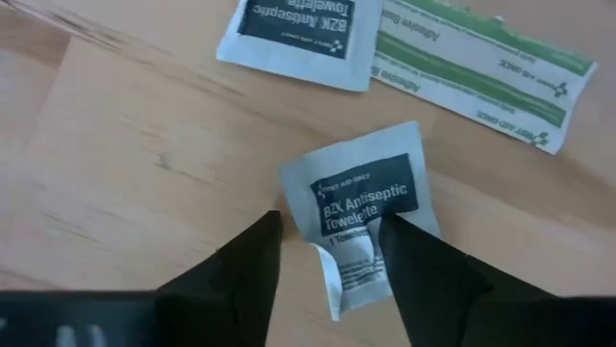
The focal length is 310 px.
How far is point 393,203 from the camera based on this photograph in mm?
109

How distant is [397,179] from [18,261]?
13.5 centimetres

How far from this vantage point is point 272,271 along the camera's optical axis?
3.41 inches

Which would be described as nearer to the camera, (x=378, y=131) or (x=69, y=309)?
(x=69, y=309)

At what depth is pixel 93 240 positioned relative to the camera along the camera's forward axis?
0.11 metres

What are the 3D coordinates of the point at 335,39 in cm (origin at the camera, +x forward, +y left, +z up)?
(10.7, -0.9, 4.7)

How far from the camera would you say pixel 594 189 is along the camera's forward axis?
4.67 inches

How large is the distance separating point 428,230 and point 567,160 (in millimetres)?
61

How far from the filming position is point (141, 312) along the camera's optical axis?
1.33 inches

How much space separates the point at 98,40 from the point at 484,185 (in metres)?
0.14

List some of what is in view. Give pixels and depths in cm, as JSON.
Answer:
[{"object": "crumpled antiseptic towelette packet", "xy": [364, 208], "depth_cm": 11.0}]

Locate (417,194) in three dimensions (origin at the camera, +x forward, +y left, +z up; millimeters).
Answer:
(110, -38, -6)

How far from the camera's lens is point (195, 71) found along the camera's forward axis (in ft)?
0.35

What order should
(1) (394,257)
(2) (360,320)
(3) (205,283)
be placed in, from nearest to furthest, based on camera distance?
1. (3) (205,283)
2. (1) (394,257)
3. (2) (360,320)

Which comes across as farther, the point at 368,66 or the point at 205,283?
the point at 368,66

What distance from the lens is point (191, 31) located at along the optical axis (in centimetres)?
10.6

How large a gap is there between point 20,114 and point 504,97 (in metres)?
0.17

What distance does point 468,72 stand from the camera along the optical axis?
0.11m
